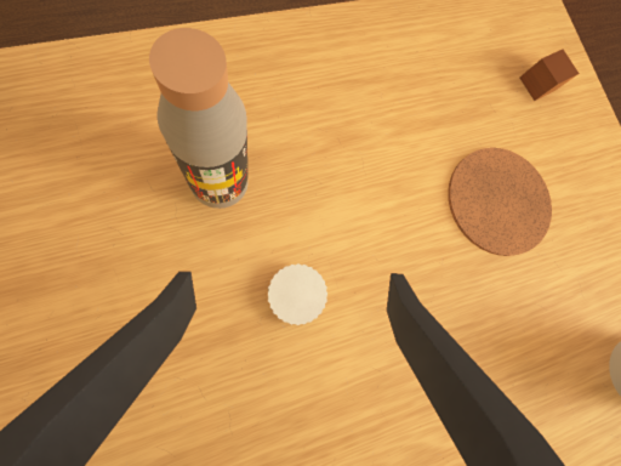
The hand-frame displacement from the fingertips to the cube is 23 centimeters to the right, 9 centimeters up and 22 centimeters forward.
The hand-frame displacement from the fingertips to the bottle at pixel (201, 115) is 4 centimeters to the left, 8 centimeters up and 2 centimeters forward.
The hand-frame displacement from the fingertips to the surface at (567, 159) is 26 centimeters to the right, 2 centimeters up and 20 centimeters forward.
